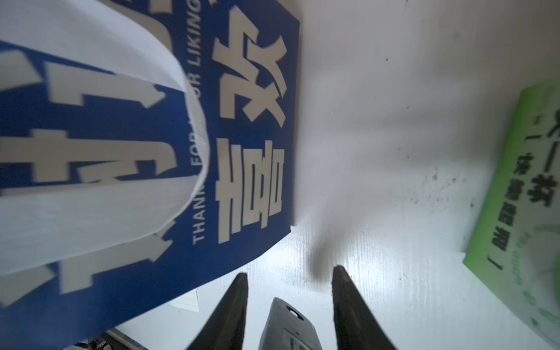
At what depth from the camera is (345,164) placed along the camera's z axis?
0.623 feet

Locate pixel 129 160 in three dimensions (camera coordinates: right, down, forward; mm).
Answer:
(-78, -5, 98)

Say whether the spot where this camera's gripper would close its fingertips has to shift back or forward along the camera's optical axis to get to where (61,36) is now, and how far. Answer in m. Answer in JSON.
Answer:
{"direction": "back", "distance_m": 0.019}

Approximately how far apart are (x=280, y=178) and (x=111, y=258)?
12.8 centimetres

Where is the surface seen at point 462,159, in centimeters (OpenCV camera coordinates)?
(13.7, -0.8, 15.1)

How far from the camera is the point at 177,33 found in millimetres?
105

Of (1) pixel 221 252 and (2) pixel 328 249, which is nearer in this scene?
(1) pixel 221 252

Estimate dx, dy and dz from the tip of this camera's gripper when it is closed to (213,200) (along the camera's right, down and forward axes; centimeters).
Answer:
(-4.9, -3.2, 3.8)

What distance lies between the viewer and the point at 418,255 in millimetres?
168

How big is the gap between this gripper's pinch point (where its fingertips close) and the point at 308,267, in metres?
0.13

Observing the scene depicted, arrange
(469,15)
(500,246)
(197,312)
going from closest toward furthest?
(500,246) < (469,15) < (197,312)

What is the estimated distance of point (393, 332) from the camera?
0.18 metres

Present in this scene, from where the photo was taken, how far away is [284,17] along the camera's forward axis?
177mm

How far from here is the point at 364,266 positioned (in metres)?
0.19

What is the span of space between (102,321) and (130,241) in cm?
3.7

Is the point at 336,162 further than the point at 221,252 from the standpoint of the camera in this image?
Yes

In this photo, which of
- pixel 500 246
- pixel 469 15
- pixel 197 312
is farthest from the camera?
pixel 197 312

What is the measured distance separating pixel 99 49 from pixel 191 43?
0.141 feet

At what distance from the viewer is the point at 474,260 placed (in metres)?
0.14

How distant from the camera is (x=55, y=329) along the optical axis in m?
0.09

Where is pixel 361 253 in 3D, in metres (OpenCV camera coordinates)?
(0.074, 0.073, 0.189)

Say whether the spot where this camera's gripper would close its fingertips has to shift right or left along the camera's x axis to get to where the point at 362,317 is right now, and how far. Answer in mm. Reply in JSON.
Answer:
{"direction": "right", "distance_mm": 27}

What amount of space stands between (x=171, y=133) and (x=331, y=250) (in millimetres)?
173

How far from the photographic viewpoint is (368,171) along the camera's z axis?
0.596ft

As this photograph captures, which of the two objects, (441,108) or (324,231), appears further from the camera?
(324,231)

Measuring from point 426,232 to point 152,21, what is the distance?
0.748 feet

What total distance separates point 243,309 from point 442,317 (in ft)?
0.57
